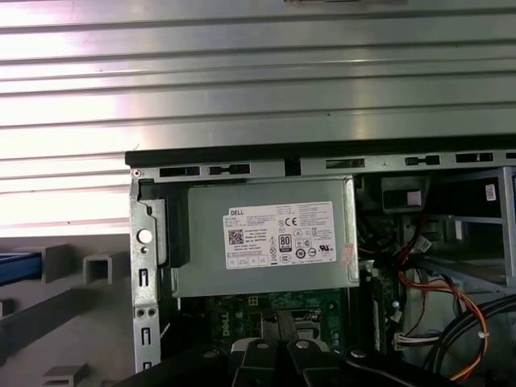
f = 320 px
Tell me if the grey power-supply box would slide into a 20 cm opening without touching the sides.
Yes.
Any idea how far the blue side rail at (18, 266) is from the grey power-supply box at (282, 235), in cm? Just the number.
26.2
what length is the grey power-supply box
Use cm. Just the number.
11.6
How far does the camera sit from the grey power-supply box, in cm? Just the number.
22.3
